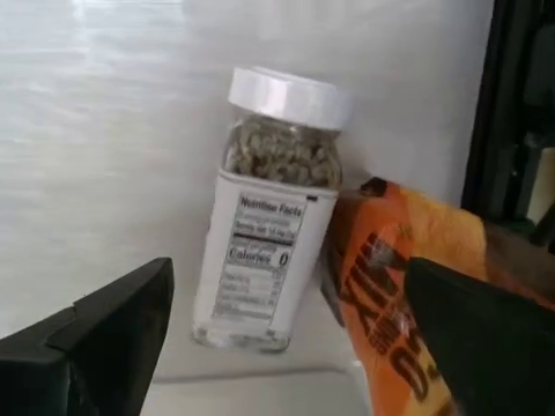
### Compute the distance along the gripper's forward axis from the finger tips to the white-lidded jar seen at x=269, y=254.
The white-lidded jar seen at x=269, y=254 lies ahead of the gripper tips, along the gripper axis, by 1.0 in.

